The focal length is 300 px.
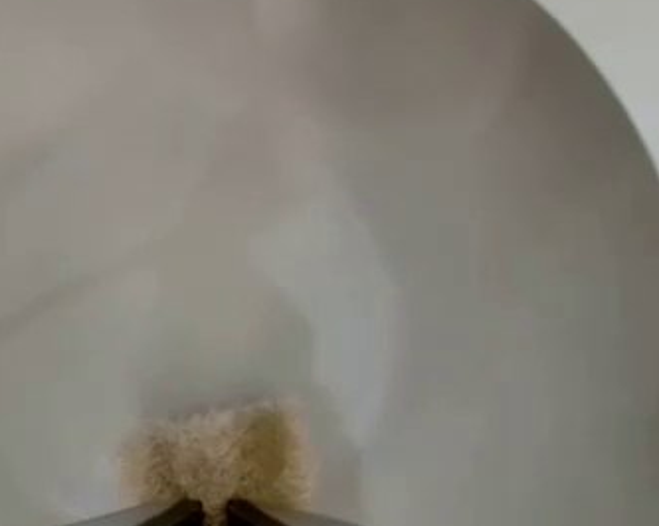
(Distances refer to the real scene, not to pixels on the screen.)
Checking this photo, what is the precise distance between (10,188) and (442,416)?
242mm

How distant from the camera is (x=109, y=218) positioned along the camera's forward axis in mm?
113

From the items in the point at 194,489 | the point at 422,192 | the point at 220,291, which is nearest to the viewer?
the point at 194,489

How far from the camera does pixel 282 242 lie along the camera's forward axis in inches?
5.46

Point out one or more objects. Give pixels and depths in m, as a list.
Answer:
- small tan sponge (218,457): 0.092 m

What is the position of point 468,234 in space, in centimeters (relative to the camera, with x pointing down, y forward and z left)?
(-1.8, 18.0, -7.8)

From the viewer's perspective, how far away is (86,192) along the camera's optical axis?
0.365ft

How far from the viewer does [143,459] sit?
8.3 cm

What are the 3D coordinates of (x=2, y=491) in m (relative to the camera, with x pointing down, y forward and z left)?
(0.092, 0.050, 0.134)

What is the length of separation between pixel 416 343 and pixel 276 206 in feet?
0.300

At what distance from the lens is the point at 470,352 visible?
0.505ft

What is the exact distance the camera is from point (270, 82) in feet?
0.517

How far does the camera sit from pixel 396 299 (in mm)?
147

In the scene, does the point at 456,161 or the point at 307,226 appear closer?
the point at 307,226

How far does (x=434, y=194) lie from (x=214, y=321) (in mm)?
138

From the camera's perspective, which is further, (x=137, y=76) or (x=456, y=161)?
(x=456, y=161)

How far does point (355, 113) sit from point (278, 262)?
0.322ft

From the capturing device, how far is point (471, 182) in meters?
0.194
